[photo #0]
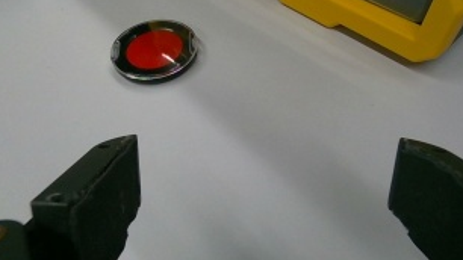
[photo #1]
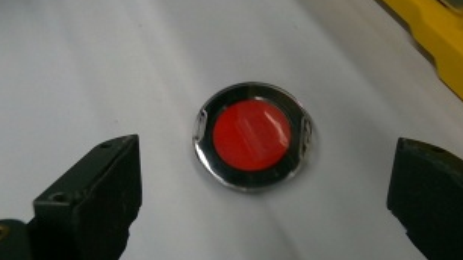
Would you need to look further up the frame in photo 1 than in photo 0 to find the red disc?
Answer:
no
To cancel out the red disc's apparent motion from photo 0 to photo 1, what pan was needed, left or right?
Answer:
right
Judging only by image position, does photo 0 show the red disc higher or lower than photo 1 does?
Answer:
higher
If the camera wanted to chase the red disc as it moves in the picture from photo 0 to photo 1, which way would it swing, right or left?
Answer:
right
